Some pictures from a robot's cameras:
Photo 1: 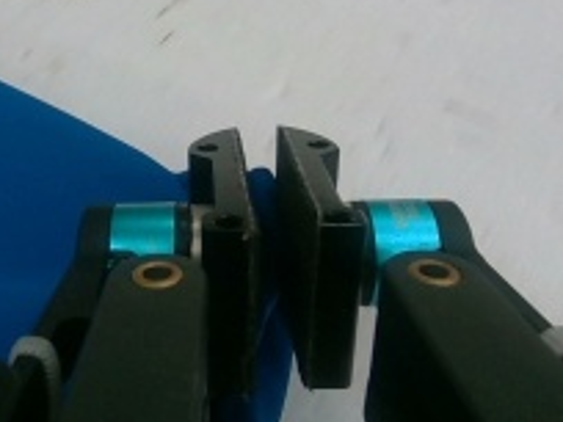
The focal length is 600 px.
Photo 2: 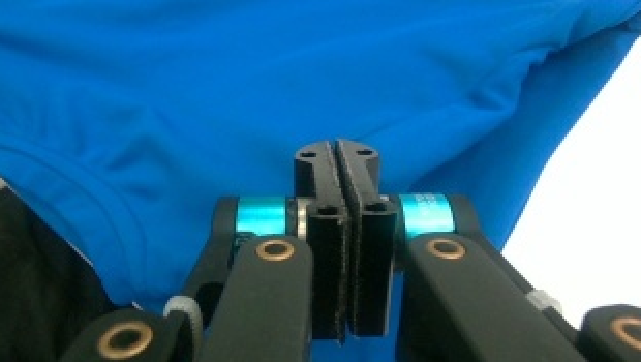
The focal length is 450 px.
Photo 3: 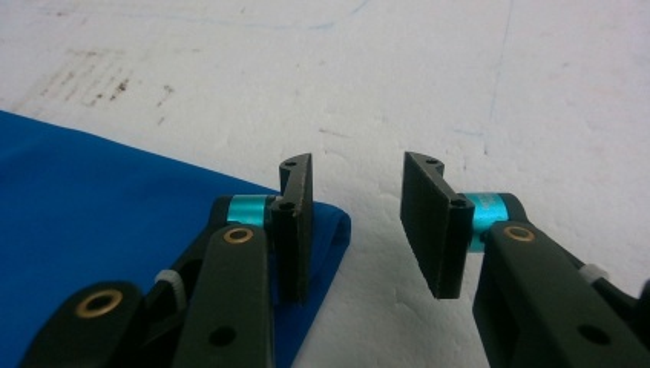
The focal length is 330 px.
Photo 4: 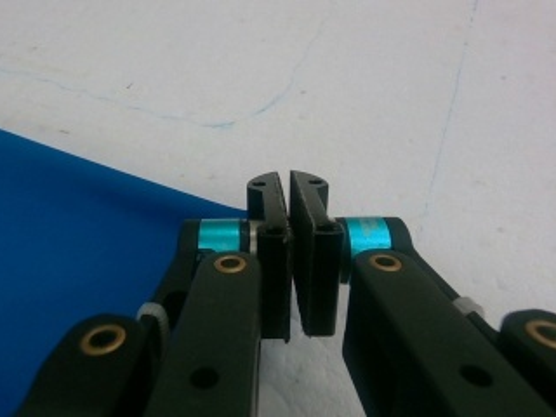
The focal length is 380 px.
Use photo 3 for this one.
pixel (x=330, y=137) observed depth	14.2 cm
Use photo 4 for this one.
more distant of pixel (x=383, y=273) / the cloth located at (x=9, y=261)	the cloth located at (x=9, y=261)
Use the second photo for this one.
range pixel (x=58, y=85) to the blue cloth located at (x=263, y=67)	11.0 cm
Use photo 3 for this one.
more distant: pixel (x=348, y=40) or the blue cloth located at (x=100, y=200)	pixel (x=348, y=40)
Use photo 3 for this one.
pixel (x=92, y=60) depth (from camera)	20.6 cm
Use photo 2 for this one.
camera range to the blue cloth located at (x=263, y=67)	21.9 cm
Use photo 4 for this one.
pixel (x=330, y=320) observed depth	9.0 cm
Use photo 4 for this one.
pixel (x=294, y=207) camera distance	10.1 cm
